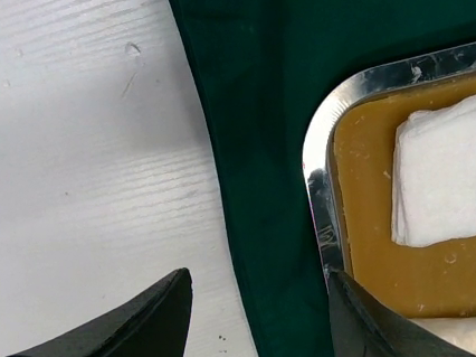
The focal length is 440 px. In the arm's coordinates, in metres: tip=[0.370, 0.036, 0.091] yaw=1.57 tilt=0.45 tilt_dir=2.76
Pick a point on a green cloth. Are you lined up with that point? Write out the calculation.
Green cloth: pixel (276, 27)
Spot straight below the gripper: (242, 198)
Gap right in the image ≈ 0.017 m
Gap up in the image ≈ 0.075 m
Image right, in the arm's axes = (cos(yaw), sin(yaw)) = (cos(1.57), sin(1.57)) = (0.001, 1.000)
Image up, in the arm's axes = (-sin(yaw), cos(yaw)) = (-1.000, 0.001)
Move = gap right × image right + gap up × image up = 0.017 × (0.001, 1.000) + 0.075 × (-1.000, 0.001) = (-0.075, 0.017) m
New position = tip + move = (0.370, 0.036) + (-0.075, 0.017) = (0.295, 0.053) m
Length of the move = √((-0.075)² + 0.017²) = 0.077 m
Lined up (within 0.02 m)? 0.077 ≥ 0.02, so no
